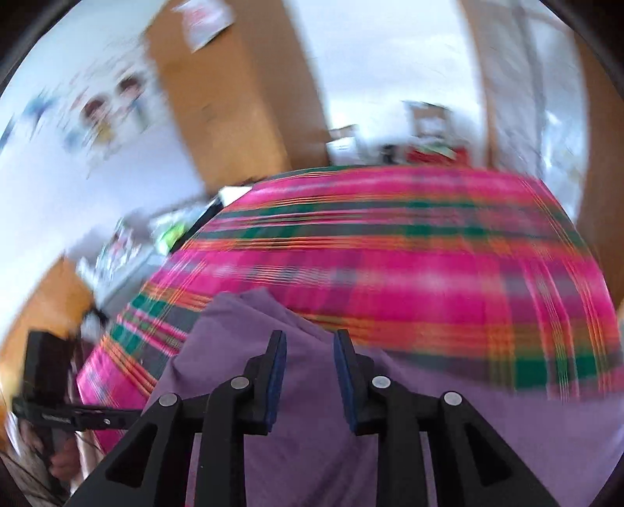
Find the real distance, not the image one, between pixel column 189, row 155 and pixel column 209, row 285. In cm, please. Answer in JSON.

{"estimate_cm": 146.1}

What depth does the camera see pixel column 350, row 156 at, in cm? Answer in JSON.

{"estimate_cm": 128.3}

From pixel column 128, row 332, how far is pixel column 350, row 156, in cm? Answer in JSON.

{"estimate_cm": 136.7}

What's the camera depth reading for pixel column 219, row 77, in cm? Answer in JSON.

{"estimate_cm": 82.1}

